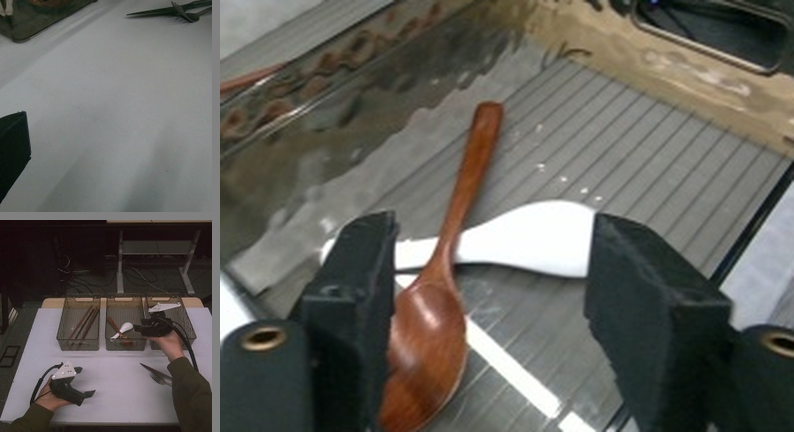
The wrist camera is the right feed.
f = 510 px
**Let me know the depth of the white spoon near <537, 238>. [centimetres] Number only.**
22.7

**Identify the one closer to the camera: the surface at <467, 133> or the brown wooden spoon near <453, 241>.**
brown wooden spoon near <453, 241>

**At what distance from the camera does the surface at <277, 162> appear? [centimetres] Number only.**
19.6

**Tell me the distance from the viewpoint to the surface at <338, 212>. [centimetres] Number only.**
24.3

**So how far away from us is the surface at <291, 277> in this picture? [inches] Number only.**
9.0

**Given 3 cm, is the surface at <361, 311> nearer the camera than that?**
nope

